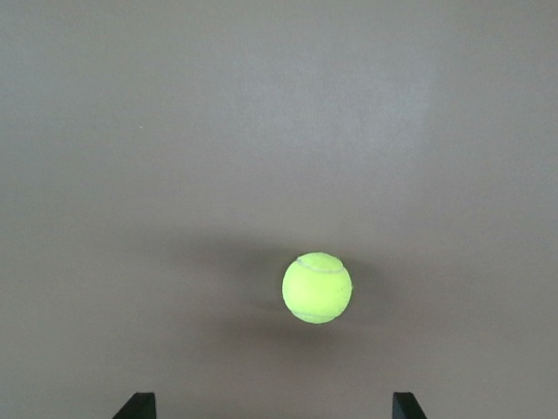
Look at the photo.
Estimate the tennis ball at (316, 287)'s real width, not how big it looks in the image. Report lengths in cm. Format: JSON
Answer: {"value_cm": 6}
